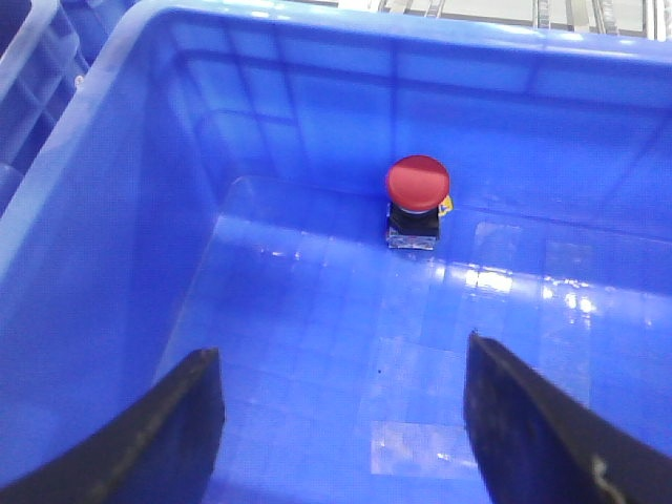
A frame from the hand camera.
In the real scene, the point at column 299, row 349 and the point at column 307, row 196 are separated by 5 inches, point to point.
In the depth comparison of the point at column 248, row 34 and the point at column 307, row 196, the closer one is the point at column 248, row 34.
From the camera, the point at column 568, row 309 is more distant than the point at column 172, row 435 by 10 inches.
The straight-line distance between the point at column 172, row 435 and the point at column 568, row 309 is 12 inches.
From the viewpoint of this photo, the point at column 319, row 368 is 13 inches away.
